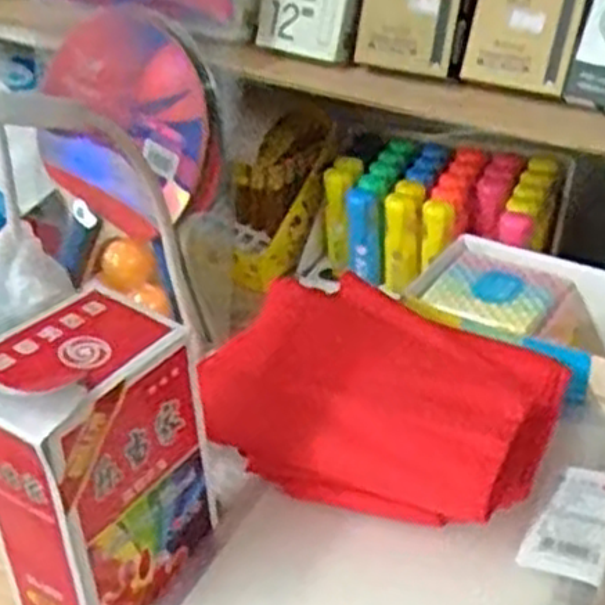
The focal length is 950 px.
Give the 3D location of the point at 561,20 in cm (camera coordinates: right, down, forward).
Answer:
(16.3, -17.9, 58.4)

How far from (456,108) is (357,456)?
244mm

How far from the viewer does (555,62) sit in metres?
0.585

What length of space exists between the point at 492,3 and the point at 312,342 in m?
0.251

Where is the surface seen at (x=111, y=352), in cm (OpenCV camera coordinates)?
(-8.8, 2.3, 44.9)

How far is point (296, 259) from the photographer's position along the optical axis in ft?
2.654

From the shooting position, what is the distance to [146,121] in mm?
689

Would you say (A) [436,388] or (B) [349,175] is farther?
(B) [349,175]

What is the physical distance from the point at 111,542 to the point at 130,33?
0.381 m

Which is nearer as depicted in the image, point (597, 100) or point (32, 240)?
point (597, 100)

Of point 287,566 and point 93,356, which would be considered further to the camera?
point 287,566

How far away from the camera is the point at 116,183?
0.830m

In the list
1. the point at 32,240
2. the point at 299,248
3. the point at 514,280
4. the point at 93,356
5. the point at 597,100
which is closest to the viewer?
the point at 93,356

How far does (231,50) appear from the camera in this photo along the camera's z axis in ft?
2.239

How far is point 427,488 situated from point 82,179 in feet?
1.412

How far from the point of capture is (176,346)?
1.514 ft

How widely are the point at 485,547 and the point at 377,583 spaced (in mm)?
59

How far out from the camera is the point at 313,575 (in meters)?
0.499

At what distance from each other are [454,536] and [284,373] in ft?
0.441

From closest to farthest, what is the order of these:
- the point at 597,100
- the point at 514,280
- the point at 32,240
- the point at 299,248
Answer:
the point at 597,100 → the point at 514,280 → the point at 32,240 → the point at 299,248

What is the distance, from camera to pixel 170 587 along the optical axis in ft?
1.687

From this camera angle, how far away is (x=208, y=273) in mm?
845

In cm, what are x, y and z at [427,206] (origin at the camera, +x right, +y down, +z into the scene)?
(9.4, -7.2, 71.0)
